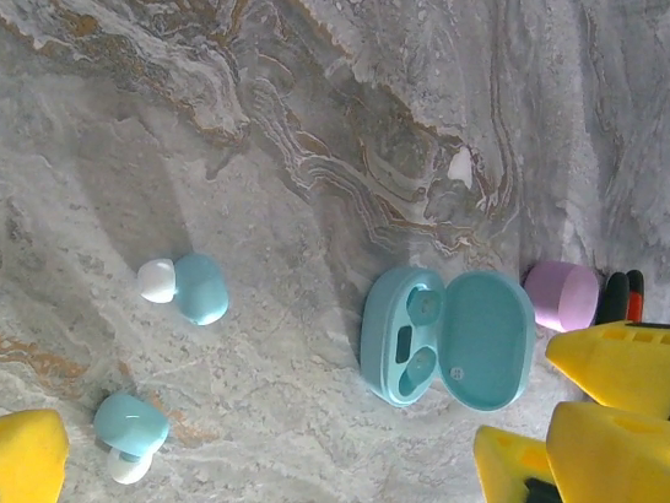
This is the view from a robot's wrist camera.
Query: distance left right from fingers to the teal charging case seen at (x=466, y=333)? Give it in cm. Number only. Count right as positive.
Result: 6.9
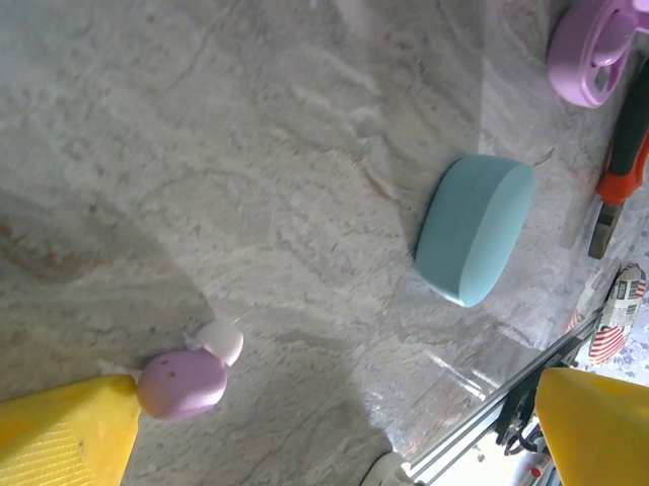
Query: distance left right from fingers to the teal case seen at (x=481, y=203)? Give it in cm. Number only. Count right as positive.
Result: 5.1
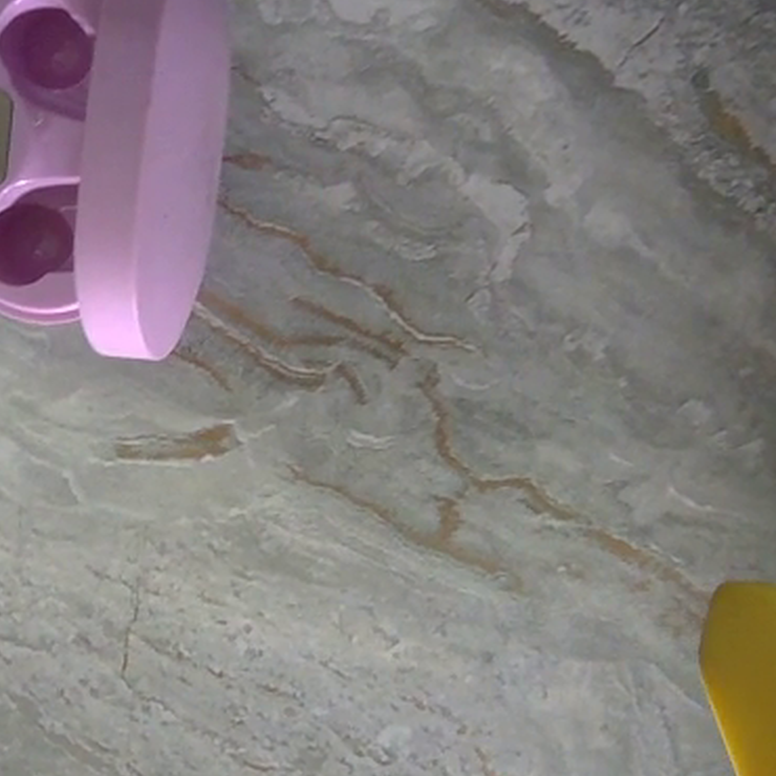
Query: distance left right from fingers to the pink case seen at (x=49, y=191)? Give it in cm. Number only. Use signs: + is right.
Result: -4.2
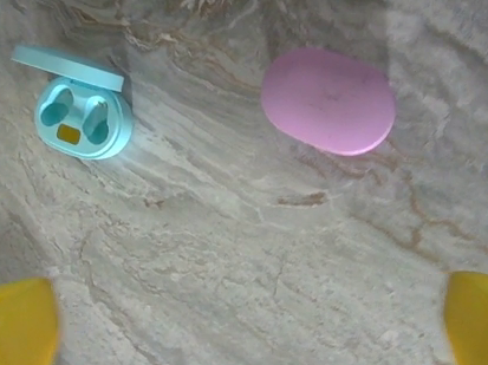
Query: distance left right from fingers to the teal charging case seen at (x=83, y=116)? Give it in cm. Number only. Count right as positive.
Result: -8.8
